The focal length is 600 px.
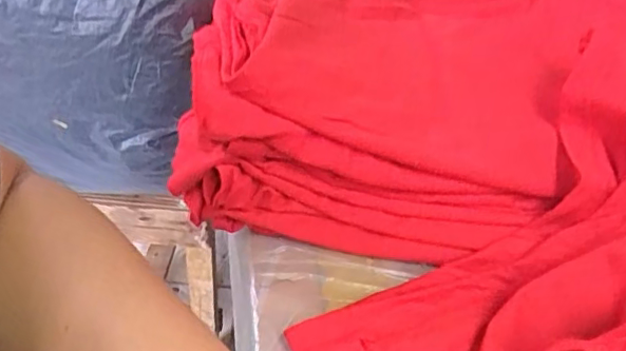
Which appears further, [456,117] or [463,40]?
[463,40]

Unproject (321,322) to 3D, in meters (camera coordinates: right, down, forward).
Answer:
(0.005, 0.094, 0.374)

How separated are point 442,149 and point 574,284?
13.5 centimetres

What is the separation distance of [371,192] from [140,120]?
0.337 meters

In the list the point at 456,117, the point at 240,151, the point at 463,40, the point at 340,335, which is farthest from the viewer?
the point at 463,40

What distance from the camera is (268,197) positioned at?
0.439 meters

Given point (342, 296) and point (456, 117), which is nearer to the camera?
point (342, 296)

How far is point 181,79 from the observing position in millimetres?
662

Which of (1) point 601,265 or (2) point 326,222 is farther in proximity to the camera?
(2) point 326,222

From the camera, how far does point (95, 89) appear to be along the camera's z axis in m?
0.643

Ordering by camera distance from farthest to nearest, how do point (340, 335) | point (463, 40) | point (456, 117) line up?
point (463, 40) > point (456, 117) > point (340, 335)

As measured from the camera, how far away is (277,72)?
0.399 metres

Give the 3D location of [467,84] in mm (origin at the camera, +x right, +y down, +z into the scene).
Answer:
(126, -74, 505)

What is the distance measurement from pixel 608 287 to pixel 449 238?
109 mm

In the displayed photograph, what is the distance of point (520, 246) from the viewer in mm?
441

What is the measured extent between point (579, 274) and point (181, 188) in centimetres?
28.7

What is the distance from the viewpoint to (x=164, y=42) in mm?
635

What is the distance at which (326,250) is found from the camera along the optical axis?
0.448m

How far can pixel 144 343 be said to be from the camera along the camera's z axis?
0.631 ft

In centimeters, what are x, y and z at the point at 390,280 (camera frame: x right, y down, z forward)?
(5.5, 7.8, 43.4)

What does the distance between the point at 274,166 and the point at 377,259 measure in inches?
4.11

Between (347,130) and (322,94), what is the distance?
0.101 ft

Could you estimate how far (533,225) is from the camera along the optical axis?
0.450 metres
